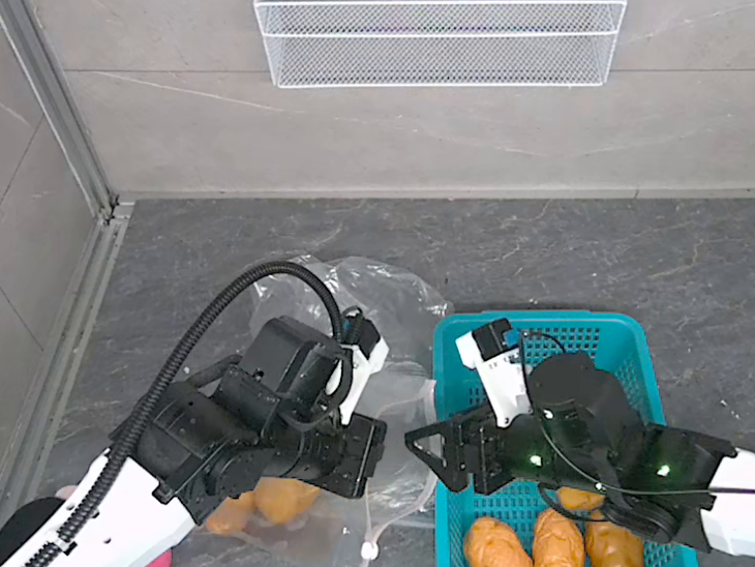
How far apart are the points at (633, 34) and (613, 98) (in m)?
0.11
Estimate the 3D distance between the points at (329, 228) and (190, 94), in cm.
28.7
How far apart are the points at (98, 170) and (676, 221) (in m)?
0.93
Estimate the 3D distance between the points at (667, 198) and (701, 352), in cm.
29.5
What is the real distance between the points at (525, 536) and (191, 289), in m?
0.60
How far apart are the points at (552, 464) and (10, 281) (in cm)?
77.5
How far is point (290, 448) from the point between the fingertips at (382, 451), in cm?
17.1
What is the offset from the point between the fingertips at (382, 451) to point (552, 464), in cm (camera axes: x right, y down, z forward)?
15.0, -1.2, -9.1
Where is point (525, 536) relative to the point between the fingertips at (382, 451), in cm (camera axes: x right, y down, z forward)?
15.2, 11.8, 9.7
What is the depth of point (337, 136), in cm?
118.3
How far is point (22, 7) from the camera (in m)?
0.98
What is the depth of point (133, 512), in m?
0.46
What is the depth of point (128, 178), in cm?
123.1
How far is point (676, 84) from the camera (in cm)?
110.1
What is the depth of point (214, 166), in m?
1.23
